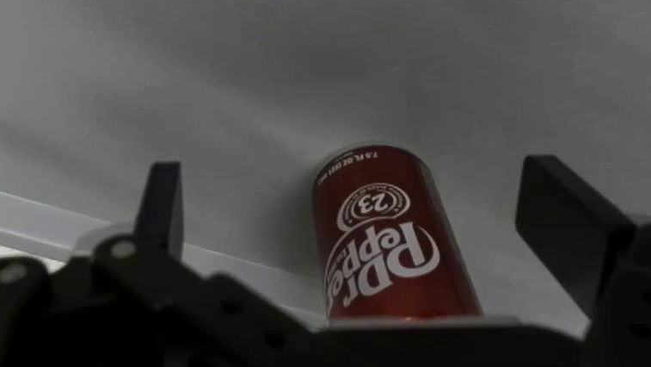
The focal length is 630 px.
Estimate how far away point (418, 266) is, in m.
0.223
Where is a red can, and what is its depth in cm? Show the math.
Pixel: (389, 252)
Endpoints: (318, 244), (450, 226)
Span in pixels = √((450 − 318)² + (244 − 226)²) = 133 px
Real span ≈ 5.3 cm
Distance from the camera = focal length × real span ÷ span in pixels = 630 × 5.3 ÷ 133 = 25.1 cm
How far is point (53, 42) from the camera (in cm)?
26.2
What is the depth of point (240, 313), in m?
0.090
